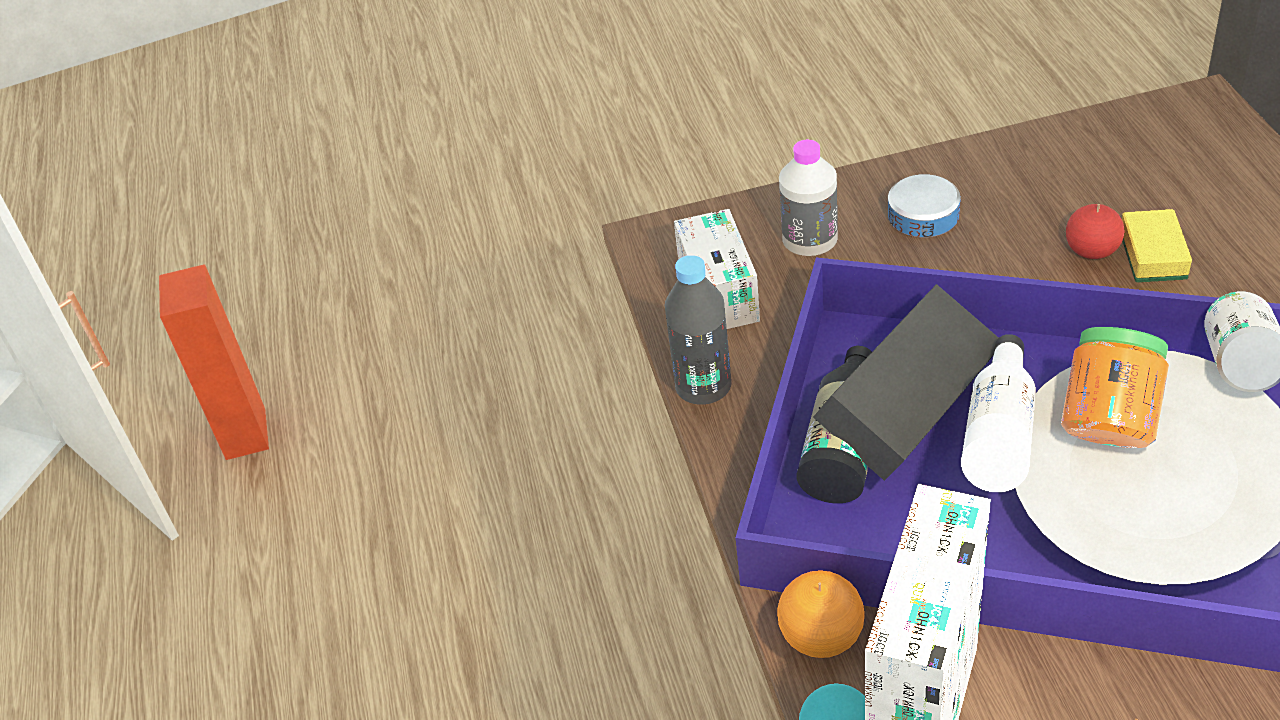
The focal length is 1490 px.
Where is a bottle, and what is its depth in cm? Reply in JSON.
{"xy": [808, 201], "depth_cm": 171.4}
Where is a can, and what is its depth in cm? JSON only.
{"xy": [1244, 341], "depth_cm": 140.0}
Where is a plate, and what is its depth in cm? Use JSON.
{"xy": [1164, 486], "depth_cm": 142.1}
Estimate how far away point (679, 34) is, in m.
3.522
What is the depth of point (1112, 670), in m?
1.336
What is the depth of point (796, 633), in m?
1.341
